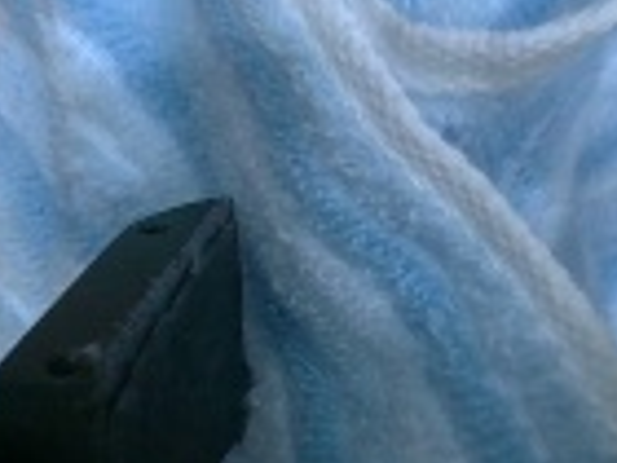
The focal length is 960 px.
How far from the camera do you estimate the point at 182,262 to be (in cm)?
8.3

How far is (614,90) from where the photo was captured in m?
0.133

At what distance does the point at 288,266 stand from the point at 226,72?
19mm

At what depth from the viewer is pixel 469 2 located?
0.105 m

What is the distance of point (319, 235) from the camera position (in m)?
0.089

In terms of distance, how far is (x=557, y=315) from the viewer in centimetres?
8.2

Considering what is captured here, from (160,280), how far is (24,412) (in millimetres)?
16

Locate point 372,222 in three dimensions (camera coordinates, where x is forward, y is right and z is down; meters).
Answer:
(0.087, 0.006, -0.001)

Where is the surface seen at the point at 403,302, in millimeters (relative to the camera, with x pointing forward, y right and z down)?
(87, 9, 6)

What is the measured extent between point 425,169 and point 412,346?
0.64 inches

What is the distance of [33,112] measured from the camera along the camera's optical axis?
11.6 cm

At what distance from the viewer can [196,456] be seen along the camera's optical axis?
0.275ft

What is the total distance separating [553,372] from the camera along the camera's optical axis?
8.2cm

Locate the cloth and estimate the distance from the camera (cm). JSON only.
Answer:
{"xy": [495, 293], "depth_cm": 8.3}
